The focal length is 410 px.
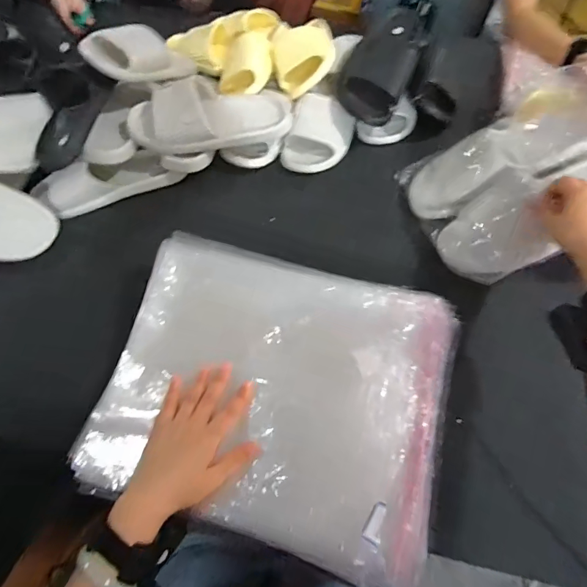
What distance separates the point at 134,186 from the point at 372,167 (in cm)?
40.7

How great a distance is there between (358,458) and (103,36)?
0.732 m

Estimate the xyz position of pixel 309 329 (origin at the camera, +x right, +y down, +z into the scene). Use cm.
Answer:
(2.0, 4.5, 53.3)

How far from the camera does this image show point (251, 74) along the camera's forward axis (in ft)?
2.324

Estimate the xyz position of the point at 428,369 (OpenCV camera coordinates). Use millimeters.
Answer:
(161, 89, 491)

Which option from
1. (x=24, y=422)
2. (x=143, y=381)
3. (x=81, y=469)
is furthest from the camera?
(x=24, y=422)

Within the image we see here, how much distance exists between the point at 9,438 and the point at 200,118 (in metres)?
0.736

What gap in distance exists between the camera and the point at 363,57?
70.2 centimetres

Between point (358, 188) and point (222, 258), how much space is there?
28.3 centimetres

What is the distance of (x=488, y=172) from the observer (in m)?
0.575

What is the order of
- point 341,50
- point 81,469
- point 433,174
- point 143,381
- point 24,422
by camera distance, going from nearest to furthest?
point 81,469 < point 143,381 < point 433,174 < point 341,50 < point 24,422

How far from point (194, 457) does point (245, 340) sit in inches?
5.82

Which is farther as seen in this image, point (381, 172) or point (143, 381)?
point (381, 172)

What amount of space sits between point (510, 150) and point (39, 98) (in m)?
0.757

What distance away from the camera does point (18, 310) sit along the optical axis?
0.760 m

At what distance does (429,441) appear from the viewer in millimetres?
461

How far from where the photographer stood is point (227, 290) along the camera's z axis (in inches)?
21.77

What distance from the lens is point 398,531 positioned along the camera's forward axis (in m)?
0.415

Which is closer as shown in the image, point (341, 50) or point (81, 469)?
point (81, 469)

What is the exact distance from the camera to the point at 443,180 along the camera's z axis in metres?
0.629

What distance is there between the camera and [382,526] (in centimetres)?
41.4

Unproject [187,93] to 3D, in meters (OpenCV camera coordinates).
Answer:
(-0.167, -0.315, 0.627)

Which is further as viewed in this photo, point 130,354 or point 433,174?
point 433,174
